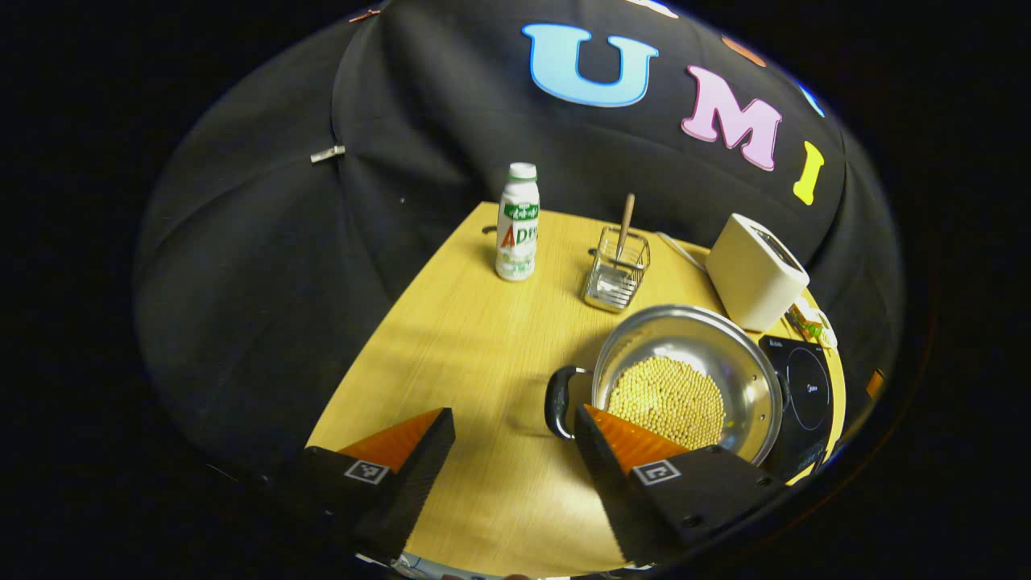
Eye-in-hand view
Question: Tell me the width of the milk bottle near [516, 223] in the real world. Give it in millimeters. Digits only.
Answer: 54

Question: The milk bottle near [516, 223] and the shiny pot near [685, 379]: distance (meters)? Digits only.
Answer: 0.330

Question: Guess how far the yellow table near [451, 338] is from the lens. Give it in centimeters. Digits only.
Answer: 32.2

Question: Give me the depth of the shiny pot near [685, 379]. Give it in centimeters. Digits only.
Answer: 28.1

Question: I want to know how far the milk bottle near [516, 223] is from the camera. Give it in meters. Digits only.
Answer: 0.335

